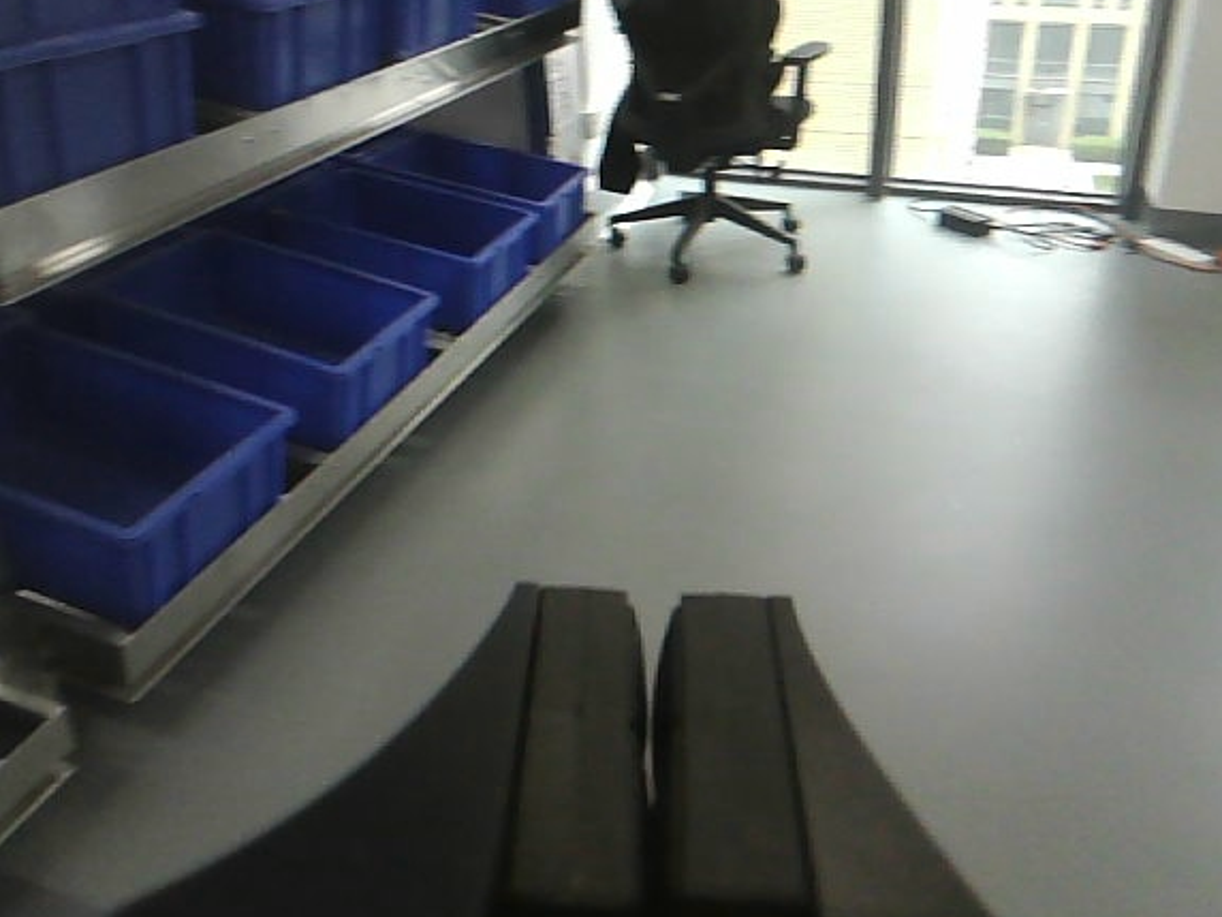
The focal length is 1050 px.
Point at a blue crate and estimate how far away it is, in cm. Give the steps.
Location: (60, 110)
Edge pixels: (68, 37), (94, 169)
Size in pixels = sqrt((94 - 68)^2 + (169 - 37)^2) = 135 px
True size: about 12.4 cm
Distance = focal length * true size / size in pixels = 1050 * 12.4 / 135 = 96.4 cm
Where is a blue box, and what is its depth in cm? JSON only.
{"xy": [298, 330], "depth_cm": 198.3}
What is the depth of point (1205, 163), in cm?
323.6
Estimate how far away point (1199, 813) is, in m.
1.340
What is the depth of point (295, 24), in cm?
152.3
